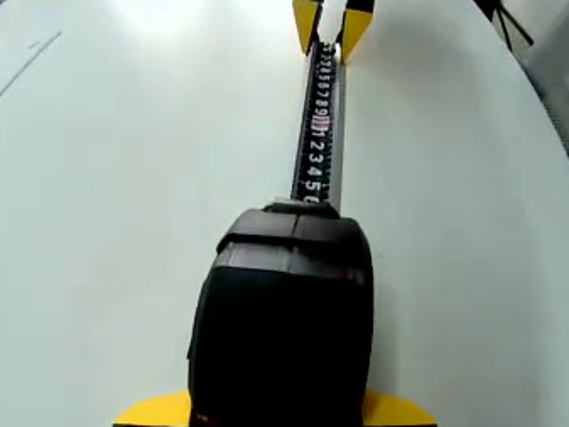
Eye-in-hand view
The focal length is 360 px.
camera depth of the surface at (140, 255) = 17.9cm
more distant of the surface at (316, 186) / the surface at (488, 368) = the surface at (316, 186)
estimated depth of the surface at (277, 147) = 21.9cm
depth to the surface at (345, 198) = 19.5cm
